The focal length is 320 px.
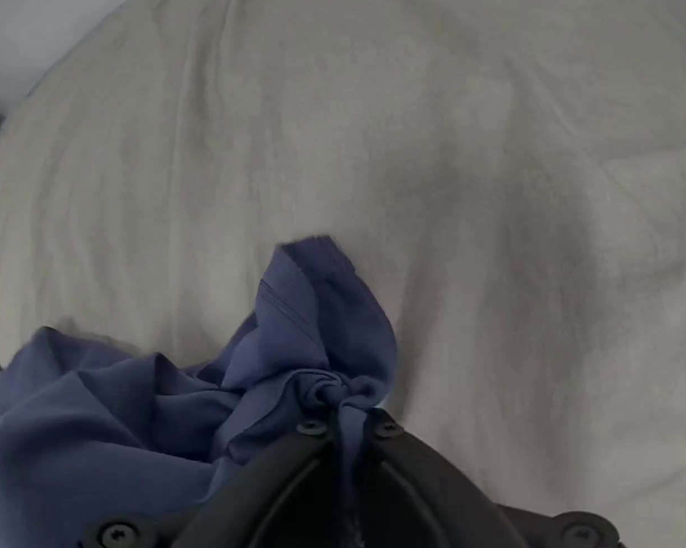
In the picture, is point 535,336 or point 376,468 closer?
point 376,468

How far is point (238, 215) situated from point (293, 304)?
0.06m

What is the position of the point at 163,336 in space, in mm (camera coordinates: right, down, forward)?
(-89, 31, 140)

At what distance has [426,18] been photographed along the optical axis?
0.508 ft

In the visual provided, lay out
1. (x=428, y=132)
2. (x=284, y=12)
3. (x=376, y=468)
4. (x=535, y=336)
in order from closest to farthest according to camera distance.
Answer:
(x=376, y=468)
(x=535, y=336)
(x=428, y=132)
(x=284, y=12)

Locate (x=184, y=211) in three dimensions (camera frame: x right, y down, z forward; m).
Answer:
(-0.085, -0.033, 0.155)

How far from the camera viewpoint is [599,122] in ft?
0.36

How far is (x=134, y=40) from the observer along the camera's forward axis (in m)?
0.29

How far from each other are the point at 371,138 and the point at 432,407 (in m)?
0.12

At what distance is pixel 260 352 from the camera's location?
11.2 centimetres

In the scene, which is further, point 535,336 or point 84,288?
point 84,288

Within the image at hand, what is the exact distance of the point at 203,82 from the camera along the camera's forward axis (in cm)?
18.8

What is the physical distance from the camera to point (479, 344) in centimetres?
10.5

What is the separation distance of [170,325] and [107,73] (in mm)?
380

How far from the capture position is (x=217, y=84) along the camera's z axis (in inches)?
7.15

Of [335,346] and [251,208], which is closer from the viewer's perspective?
[335,346]

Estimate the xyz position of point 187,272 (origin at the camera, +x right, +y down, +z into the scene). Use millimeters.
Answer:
(-77, -1, 144)

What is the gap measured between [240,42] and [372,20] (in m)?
0.10

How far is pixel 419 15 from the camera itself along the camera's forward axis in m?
0.16

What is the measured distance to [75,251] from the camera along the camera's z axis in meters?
0.18

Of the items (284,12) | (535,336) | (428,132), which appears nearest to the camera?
(535,336)

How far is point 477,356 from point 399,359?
0.03m

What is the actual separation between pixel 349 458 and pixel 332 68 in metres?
0.19
